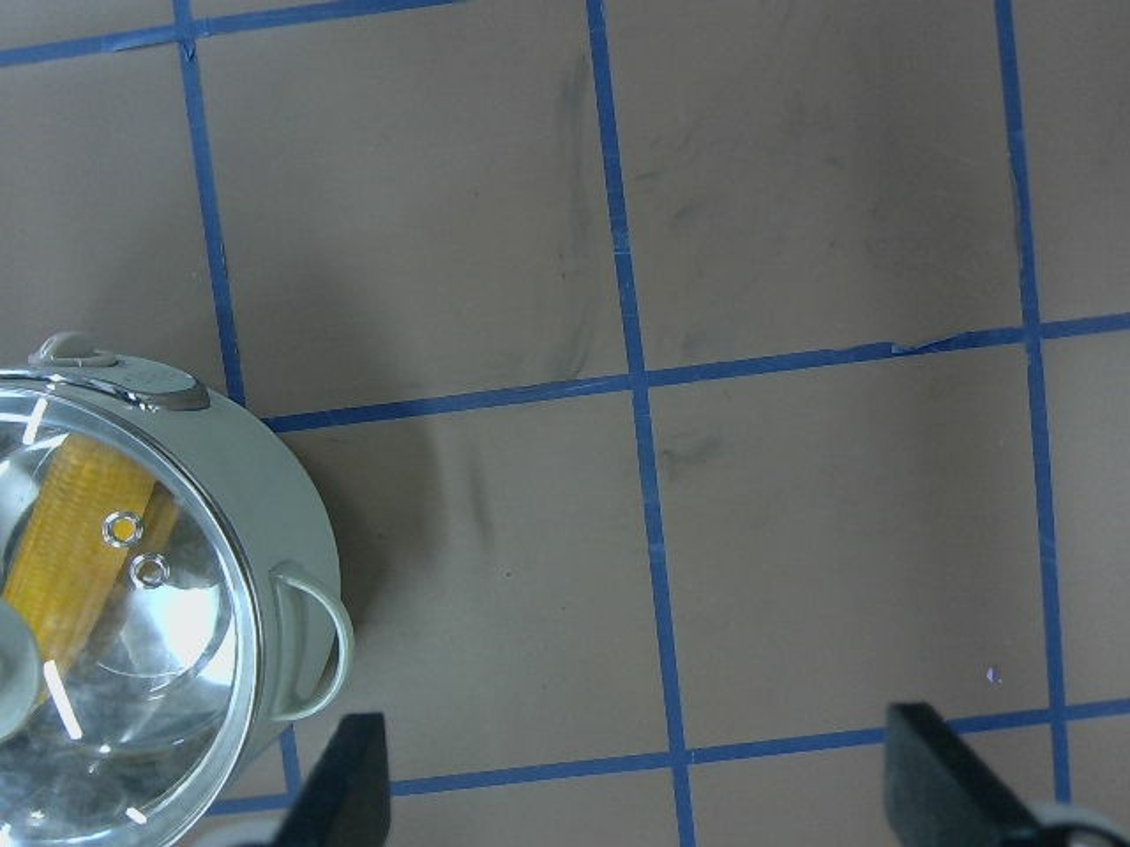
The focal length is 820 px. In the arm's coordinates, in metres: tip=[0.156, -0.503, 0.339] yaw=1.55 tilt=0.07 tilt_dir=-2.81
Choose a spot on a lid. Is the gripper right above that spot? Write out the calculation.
Lid: pixel (128, 616)
Spot straight below the gripper: (604, 501)
Gap right in the picture ~ -0.261 m
Gap up in the picture ~ -0.050 m
Picture right, in the arm's axes = (cos(yaw), sin(yaw)) = (cos(1.55), sin(1.55)) = (0.021, 1.000)
Picture up, in the arm's axes = (-sin(yaw), cos(yaw)) = (-1.000, 0.021)
Move = gap right * picture right + gap up * picture up = -0.261 * (0.021, 1.000) + (-0.050) * (-1.000, 0.021) = (0.045, -0.262) m
Goal = tip + move = (0.156, -0.503) + (0.045, -0.262) = (0.201, -0.765) m
Length of the move = sqrt(0.045**2 + (-0.262)**2) = 0.266 m
Lined up (within 0.02 m)? 0.266 >= 0.02, so no
